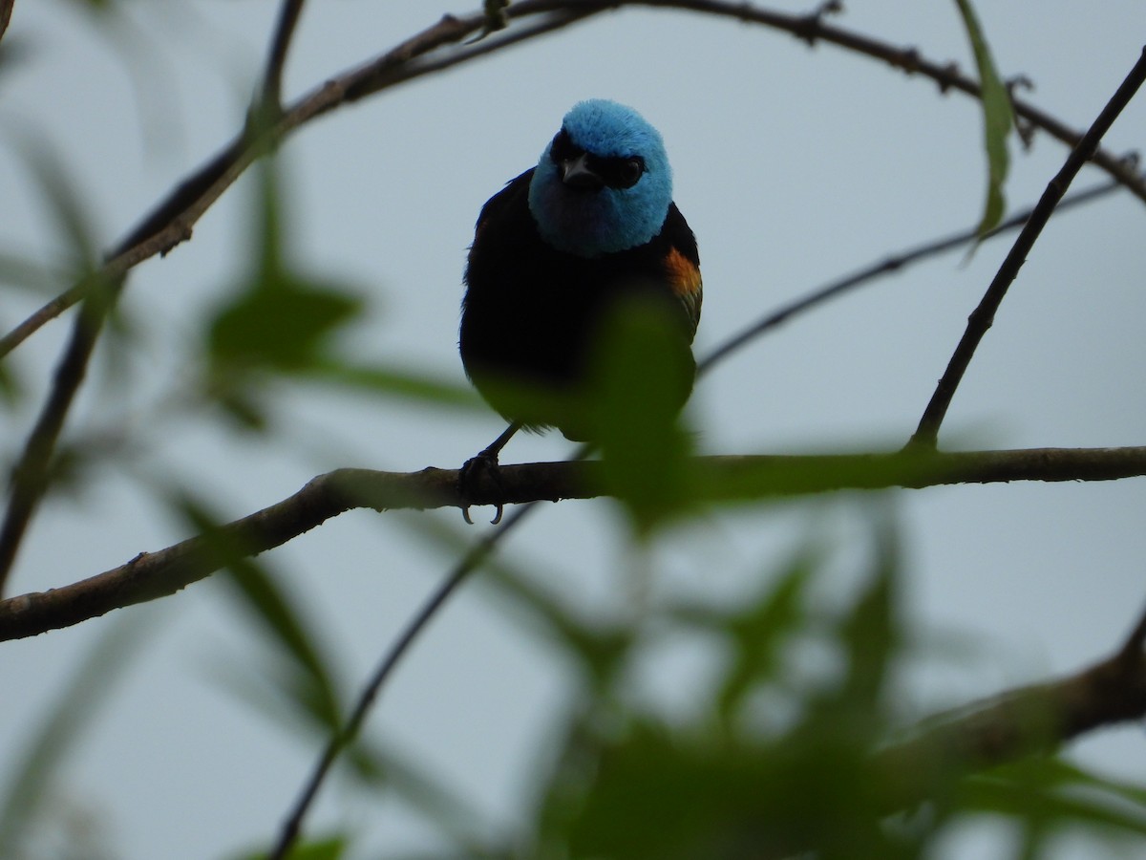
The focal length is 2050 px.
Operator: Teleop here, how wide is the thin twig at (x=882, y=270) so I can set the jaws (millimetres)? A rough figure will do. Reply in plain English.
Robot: 3 mm or so.
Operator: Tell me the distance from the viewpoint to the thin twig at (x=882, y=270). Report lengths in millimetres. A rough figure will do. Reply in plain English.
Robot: About 435 mm from the camera.
